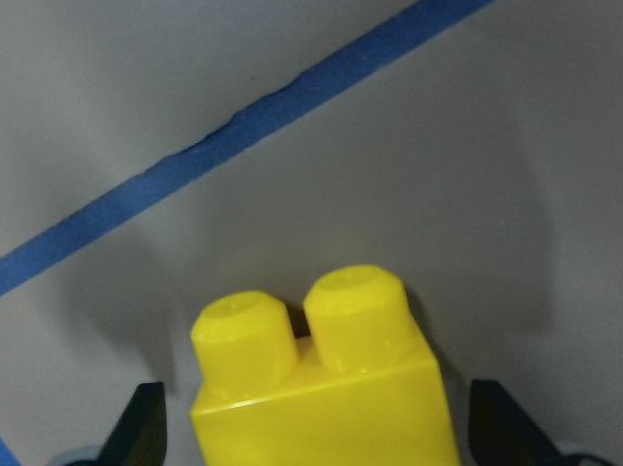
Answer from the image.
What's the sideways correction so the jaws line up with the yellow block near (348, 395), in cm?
right by 0.4 cm
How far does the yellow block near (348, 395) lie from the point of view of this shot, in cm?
approximately 11.9 cm
